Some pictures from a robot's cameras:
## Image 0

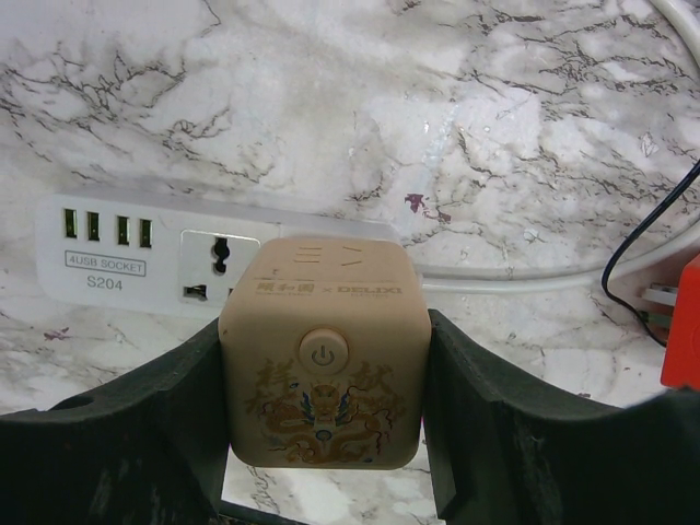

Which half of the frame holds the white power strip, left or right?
Left
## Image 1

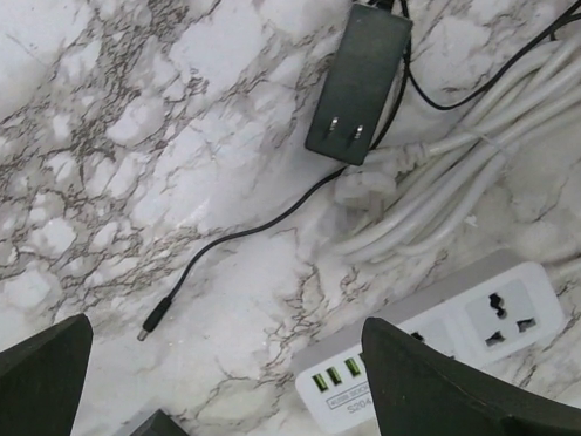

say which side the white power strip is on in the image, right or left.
Right
